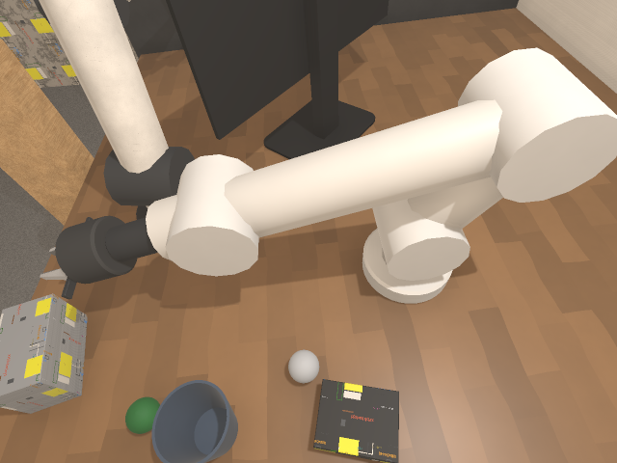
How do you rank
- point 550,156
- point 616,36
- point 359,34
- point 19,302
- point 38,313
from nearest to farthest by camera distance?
point 550,156 → point 38,313 → point 359,34 → point 616,36 → point 19,302

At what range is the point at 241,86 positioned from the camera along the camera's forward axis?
19.65 inches

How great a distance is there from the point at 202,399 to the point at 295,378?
113 mm

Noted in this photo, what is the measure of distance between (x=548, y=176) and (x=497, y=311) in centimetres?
23.8

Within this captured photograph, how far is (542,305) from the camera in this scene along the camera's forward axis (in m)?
0.47

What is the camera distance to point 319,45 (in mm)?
557

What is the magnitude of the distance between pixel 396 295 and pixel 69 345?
456 millimetres

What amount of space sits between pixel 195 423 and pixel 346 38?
0.69m

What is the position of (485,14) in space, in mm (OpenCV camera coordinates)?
(542, -663, 1019)

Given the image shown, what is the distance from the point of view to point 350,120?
0.74 meters

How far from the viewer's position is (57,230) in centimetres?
177.3

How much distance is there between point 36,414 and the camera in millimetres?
437

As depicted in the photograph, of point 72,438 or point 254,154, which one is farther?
point 254,154

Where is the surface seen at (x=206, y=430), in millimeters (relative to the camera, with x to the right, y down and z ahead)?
(-124, 243, 407)

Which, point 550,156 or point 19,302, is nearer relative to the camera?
point 550,156

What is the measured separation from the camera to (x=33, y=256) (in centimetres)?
168.0

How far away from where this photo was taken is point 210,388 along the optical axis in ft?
1.21
